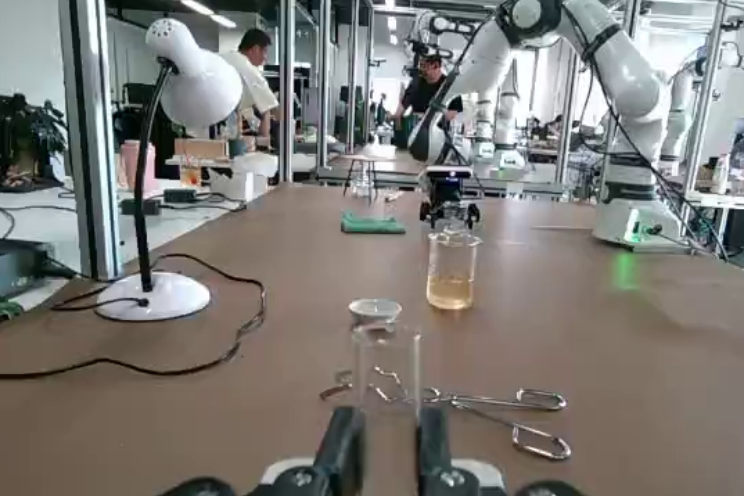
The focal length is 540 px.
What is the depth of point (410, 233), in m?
1.26
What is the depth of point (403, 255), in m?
1.06
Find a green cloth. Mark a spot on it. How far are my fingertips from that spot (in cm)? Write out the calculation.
Where the fingertips would meet: at (392, 435), depth ~ 15.6 cm
Green cloth: at (352, 225), depth ~ 125.3 cm
Forward = object depth - fingertip depth = 125.3 - 15.6 = 109.7 cm
Right of the fingertips ~ -15.0 cm
Down from the fingertips ~ -13.4 cm
Distance = sqrt(forward**2 + right**2 + down**2) = sqrt(109.7**2 + (-15.0)**2 + (-13.4)**2) = 111.5 cm
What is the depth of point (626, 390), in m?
0.57
